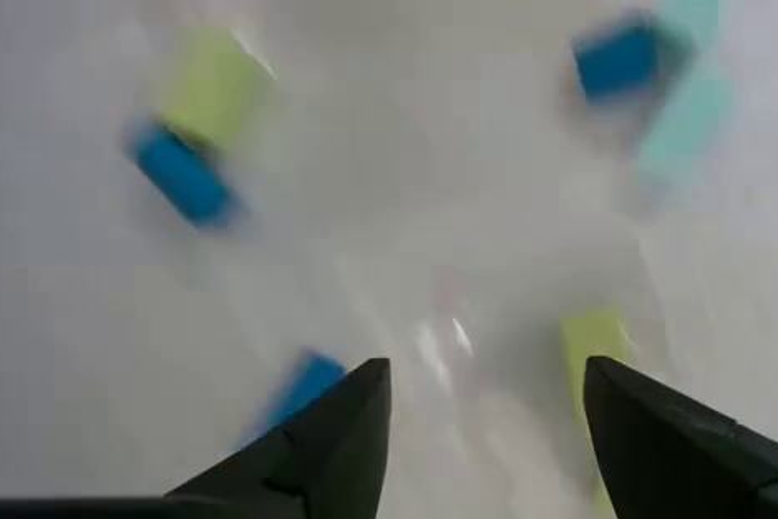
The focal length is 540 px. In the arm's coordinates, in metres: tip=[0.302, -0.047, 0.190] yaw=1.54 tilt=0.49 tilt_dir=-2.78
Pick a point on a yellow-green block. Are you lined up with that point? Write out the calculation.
Yellow-green block: at (211, 90)
Going straight down, the gripper lands at: (540, 360)
Error right in the picture ≈ -0.185 m
Error up in the picture ≈ 0.157 m
Picture right, in the arm's axes = (cos(yaw), sin(yaw)) = (cos(1.54), sin(1.54)) = (0.031, 1.000)
Picture up, in the arm's axes = (-sin(yaw), cos(yaw)) = (-1.000, 0.031)
Move = error right * picture right + error up * picture up = -0.185 * (0.031, 1.000) + 0.157 * (-1.000, 0.031) = (-0.163, -0.180) m
Target = tip + move = (0.302, -0.047) + (-0.163, -0.180) = (0.139, -0.227) m
Distance to move = sqrt((-0.163)^2 + (-0.180)^2) = 0.243 m
Lined up (within 0.02 m)? 0.243 >= 0.02, so no
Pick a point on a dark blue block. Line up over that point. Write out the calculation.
Dark blue block: at (616, 55)
Going straight down, the gripper lands at: (540, 360)
Error right in the picture ≈ 0.044 m
Error up in the picture ≈ 0.161 m
Picture right, in the arm's axes = (cos(yaw), sin(yaw)) = (cos(1.54), sin(1.54)) = (0.031, 1.000)
Picture up, in the arm's axes = (-sin(yaw), cos(yaw)) = (-1.000, 0.031)
Move = error right * picture right + error up * picture up = 0.044 * (0.031, 1.000) + 0.161 * (-1.000, 0.031) = (-0.160, 0.049) m
Target = tip + move = (0.302, -0.047) + (-0.160, 0.049) = (0.142, 0.002) m
Distance to move = sqrt((-0.160)^2 + 0.049^2) = 0.167 m
Lined up already (within 0.02 m)? 0.167 >= 0.02, so no
